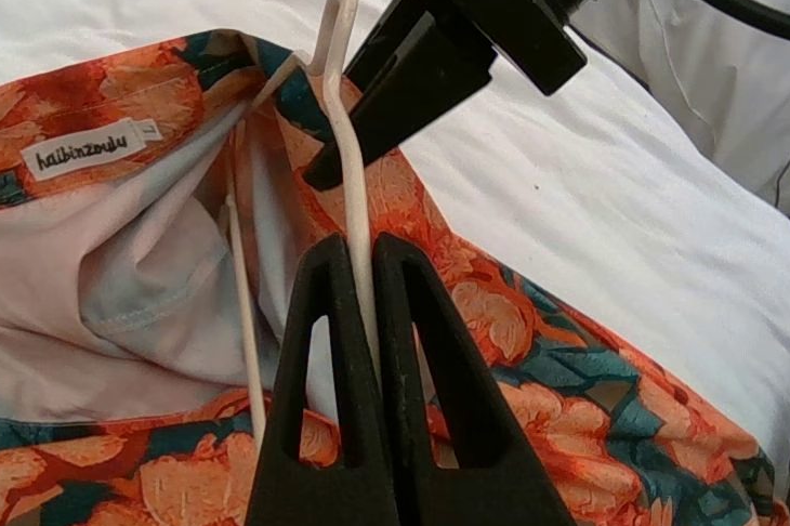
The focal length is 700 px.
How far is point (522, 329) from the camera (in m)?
0.393
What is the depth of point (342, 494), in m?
0.079
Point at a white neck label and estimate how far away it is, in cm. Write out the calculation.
Location: (81, 152)
Endpoints: (25, 165), (158, 130)
Span in the image = sqrt((158 - 25)^2 + (165 - 130)^2) = 138 px
Real span: about 5.6 cm
Depth = focal length * real span / span in the image = 700 * 5.6 / 138 = 28.4 cm
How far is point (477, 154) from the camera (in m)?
0.517
